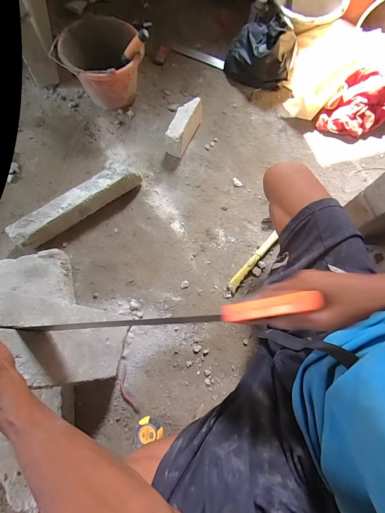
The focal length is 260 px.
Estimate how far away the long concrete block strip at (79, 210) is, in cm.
73.9
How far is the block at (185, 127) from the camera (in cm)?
83.5
